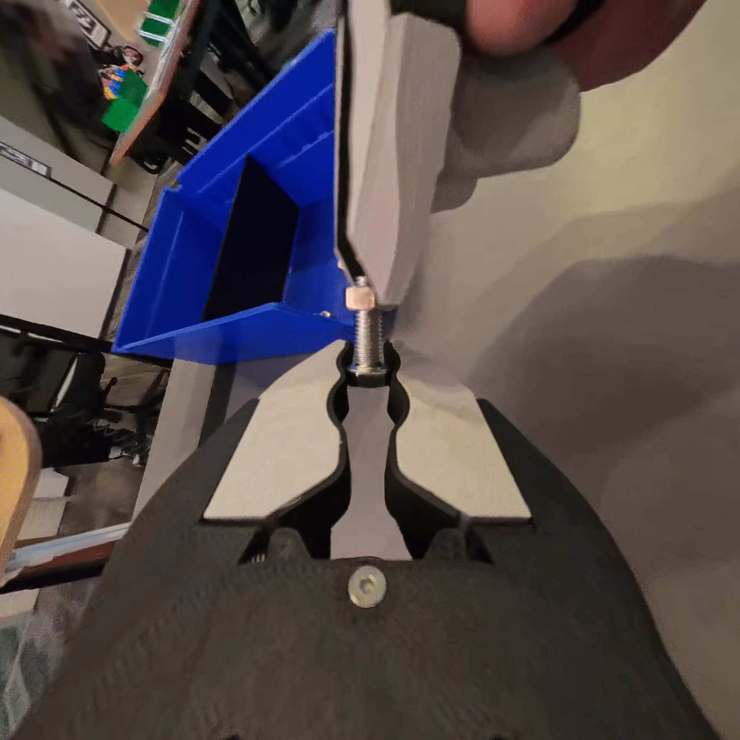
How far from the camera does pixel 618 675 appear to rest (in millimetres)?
41

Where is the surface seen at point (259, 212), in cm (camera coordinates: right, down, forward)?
(-11.3, -16.1, 31.9)

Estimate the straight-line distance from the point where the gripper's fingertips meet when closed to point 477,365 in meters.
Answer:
0.088

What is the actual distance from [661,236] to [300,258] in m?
0.298

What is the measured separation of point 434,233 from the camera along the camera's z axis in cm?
24.5

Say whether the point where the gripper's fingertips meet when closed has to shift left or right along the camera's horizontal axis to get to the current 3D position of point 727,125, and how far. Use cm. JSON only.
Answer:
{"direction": "right", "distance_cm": 17.8}

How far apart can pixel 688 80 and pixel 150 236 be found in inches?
18.61

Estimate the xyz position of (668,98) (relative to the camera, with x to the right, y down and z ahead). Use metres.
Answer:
(0.166, -0.151, 0.173)

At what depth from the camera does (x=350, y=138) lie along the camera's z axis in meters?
0.077

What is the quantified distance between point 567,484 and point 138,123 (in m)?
2.449

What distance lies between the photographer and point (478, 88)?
0.232 feet

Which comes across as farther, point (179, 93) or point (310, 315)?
point (179, 93)

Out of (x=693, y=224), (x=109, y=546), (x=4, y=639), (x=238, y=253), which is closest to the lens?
(x=693, y=224)

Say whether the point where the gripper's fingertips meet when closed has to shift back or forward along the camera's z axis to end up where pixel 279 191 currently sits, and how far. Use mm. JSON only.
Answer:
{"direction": "forward", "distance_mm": 198}

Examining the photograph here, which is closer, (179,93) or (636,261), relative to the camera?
(636,261)

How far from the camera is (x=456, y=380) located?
0.332 feet

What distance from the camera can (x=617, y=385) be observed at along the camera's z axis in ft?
0.502

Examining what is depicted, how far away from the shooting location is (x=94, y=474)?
8.839 feet

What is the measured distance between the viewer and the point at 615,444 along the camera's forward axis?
0.148 metres

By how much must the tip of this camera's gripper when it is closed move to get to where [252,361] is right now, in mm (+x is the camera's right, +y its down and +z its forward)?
(-133, 1, 209)

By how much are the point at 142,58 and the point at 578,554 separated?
3231mm

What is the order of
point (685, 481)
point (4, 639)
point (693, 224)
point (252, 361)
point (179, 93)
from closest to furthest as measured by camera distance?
point (685, 481)
point (693, 224)
point (252, 361)
point (179, 93)
point (4, 639)

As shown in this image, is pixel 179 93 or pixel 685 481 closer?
pixel 685 481

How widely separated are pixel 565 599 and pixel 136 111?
103.28 inches

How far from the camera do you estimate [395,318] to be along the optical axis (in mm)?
247

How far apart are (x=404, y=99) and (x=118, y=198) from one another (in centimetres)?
656.1

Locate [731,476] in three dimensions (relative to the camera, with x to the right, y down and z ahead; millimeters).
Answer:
(144, 43, 124)
